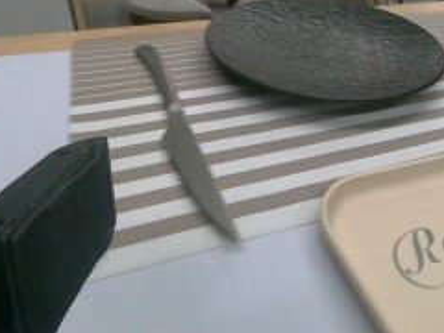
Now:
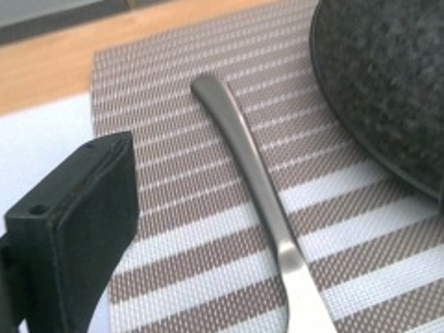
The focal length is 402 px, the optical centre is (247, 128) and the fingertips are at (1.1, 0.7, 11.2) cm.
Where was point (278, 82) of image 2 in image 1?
[188, 54]
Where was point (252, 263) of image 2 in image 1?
[153, 114]
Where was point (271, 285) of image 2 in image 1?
[162, 122]
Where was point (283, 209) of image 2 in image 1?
[177, 95]
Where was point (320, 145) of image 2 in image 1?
[208, 77]
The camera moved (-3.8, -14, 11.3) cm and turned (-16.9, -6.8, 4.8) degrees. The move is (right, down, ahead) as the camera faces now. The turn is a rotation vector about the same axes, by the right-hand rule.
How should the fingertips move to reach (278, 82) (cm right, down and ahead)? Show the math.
In image 1: (188, 54)
Lens distortion: small
Corrected for the turn = (188, 54) rotated by (16.9, 6.8, -4.8) degrees = (221, -74)
Disparity in y = -74 - 82 = -156 px
Pixels from centre = -74 - 128 = -202 px
Depth = (focal length * move down - pixels from centre * move ahead) / disparity = (402 * (-14) - (-202) * 11.3) / (-156) = (-5628 - (-2282.6)) / (-156) = -3345.4 / (-156) = 21.4 cm
Right of the camera = (x - centre x) * depth / focal length = (278 - 247) * 21.4 / 402 = 1.7 cm
Down from the camera = (y - centre y) * depth / focal length = (82 - 128) * 21.4 / 402 = -2.4 cm
Offset = (right, down, depth) - fingertips = (1.7, -2.4, 21.4) - (1.1, 0.7, 11.2) = (0.6, -3.1, 10.2) cm
Between the fingers? no
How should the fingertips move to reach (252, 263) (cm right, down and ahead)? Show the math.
In image 1: (153, 114)
Lens distortion: small
Corrected for the turn = (153, 114) rotated by (16.9, 6.8, -4.8) degrees = (193, -2)
Disparity in y = -2 - 263 = -265 px
Pixels from centre = -2 - 128 = -130 px
Depth = (focal length * move down - pixels from centre * move ahead) / disparity = (402 * (-14) - (-130) * 11.3) / (-265) = (-5628 - (-1469)) / (-265) = -4159 / (-265) = 15.7 cm
Right of the camera = (x - centre x) * depth / focal length = (252 - 247) * 15.7 / 402 = 0.2 cm
Down from the camera = (y - centre y) * depth / focal length = (263 - 128) * 15.7 / 402 = 5.3 cm
Offset = (right, down, depth) - fingertips = (0.2, 5.3, 15.7) - (1.1, 0.7, 11.2) = (-0.9, 4.6, 4.5) cm
Between the fingers? no
